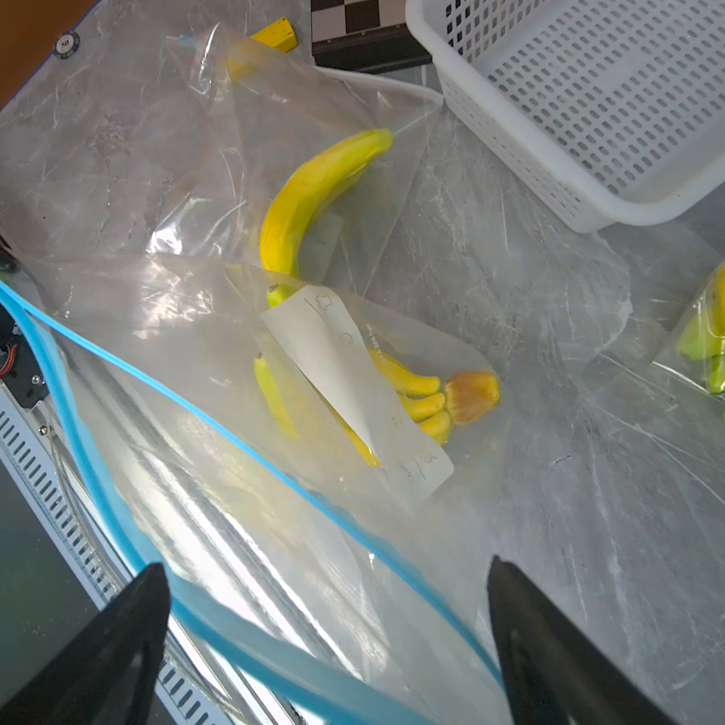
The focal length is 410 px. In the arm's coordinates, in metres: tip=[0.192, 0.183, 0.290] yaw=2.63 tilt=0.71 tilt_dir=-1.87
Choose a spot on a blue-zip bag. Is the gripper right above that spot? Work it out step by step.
Blue-zip bag: pixel (215, 489)
Going straight down, the gripper lands at: (389, 490)
Gap right in the picture ≈ -0.168 m
Gap up in the picture ≈ -0.003 m
Picture right, in the arm's axes = (cos(yaw), sin(yaw)) = (cos(2.63), sin(2.63)) = (-0.872, 0.490)
Picture up, in the arm's axes = (-sin(yaw), cos(yaw)) = (-0.490, -0.872)
Move = gap right * picture right + gap up * picture up = -0.168 * (-0.872, 0.490) + (-0.003) * (-0.490, -0.872) = (0.148, -0.080) m
Goal = tip + move = (0.192, 0.183) + (0.148, -0.080) = (0.340, 0.103) m
Length of the move = sqrt(0.148^2 + (-0.080)^2) = 0.168 m
Lined up (within 0.02 m)? 0.168 >= 0.02, so no
